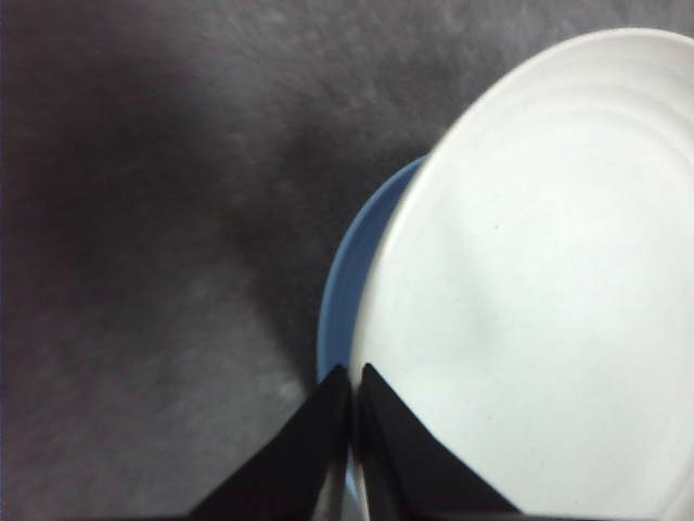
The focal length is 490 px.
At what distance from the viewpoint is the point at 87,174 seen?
0.647 feet

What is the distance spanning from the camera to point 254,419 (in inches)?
8.10

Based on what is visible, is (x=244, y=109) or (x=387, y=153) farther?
(x=387, y=153)

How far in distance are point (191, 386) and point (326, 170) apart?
11.4 cm

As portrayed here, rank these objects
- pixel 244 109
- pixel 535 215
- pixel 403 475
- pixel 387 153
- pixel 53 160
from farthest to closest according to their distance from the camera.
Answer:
pixel 387 153 → pixel 244 109 → pixel 53 160 → pixel 535 215 → pixel 403 475

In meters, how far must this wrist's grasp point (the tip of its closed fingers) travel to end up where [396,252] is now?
0.03

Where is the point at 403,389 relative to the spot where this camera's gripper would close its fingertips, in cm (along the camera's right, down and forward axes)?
(1.2, 0.4, 0.7)

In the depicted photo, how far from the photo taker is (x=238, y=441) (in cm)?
20.2

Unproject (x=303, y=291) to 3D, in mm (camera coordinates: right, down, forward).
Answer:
(-24, 14, 223)

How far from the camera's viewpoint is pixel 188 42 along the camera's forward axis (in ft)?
0.73

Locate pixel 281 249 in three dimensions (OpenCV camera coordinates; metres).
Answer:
(-0.033, -0.005, 0.222)

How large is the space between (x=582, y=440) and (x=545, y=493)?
0.02 m

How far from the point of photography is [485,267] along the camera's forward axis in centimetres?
14.1

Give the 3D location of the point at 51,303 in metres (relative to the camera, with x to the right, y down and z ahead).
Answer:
(-0.113, 0.016, 0.185)

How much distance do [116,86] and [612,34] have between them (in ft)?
0.60

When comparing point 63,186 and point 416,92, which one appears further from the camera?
point 416,92

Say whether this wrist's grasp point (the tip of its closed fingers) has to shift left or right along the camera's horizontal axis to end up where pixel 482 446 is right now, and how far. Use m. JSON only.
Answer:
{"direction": "right", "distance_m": 0.036}

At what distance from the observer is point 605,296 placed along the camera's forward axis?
167 millimetres

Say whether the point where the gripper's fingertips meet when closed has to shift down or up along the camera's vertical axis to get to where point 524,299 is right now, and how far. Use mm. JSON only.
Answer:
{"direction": "up", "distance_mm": 18}

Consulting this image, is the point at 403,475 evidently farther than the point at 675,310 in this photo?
No

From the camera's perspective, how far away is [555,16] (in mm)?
314

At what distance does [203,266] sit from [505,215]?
0.13 metres

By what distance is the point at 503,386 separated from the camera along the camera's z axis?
0.483ft

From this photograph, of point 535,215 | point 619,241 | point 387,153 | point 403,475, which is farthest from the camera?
point 387,153

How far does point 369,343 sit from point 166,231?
123 millimetres

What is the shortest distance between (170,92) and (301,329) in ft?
0.39

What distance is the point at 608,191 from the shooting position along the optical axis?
164 mm
